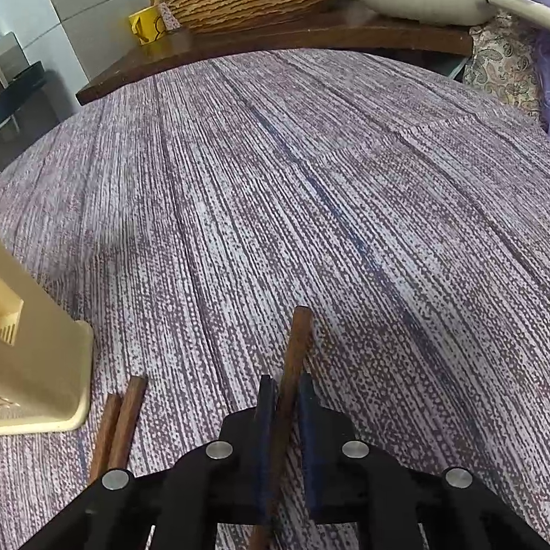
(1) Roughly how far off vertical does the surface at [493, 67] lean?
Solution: approximately 15 deg
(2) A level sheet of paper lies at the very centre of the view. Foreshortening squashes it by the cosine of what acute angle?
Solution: approximately 37 deg
